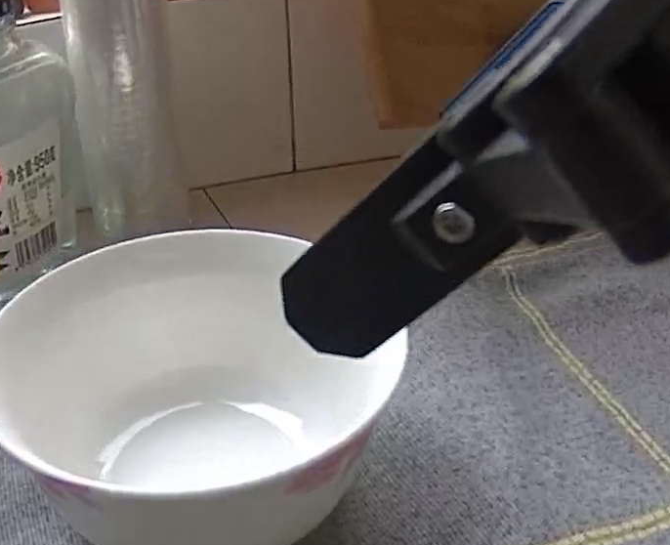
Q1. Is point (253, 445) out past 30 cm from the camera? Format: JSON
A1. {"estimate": false}

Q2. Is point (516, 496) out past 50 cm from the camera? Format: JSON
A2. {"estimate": false}

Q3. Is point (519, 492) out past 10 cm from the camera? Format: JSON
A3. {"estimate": true}

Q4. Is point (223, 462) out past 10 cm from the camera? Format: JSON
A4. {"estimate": true}

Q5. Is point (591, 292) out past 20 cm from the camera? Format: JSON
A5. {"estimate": true}

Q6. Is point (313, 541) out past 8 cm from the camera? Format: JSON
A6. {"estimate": true}

